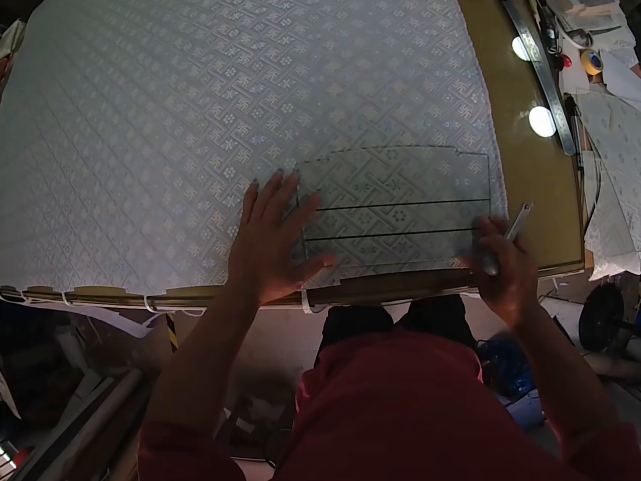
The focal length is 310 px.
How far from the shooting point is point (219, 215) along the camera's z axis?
429 millimetres

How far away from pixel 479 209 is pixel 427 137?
124 millimetres

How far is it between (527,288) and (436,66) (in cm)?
34.0

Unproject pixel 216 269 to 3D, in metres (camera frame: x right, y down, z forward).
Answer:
(-0.154, 0.043, 0.431)

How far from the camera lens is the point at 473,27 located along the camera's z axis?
415 millimetres

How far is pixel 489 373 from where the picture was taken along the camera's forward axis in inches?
43.48

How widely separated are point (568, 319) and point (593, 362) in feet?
1.005

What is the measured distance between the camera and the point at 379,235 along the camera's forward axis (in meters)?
0.398

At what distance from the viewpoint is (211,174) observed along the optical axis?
0.431 m

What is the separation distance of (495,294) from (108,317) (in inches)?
60.84

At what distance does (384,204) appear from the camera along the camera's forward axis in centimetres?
39.6

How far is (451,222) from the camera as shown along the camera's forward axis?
38.5cm

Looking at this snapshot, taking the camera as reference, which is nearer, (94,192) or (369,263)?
(369,263)

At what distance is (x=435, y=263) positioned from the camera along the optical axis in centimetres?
38.8

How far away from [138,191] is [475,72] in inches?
22.62

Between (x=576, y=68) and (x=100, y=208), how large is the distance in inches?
36.75

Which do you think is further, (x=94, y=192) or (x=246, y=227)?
(x=94, y=192)

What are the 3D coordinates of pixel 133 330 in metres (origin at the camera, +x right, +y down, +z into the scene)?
(-0.973, 0.457, 1.312)

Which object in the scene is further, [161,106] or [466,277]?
[161,106]

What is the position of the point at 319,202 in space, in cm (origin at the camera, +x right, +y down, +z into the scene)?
(-0.2, -5.0, 40.5)

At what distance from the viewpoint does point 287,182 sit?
0.408m
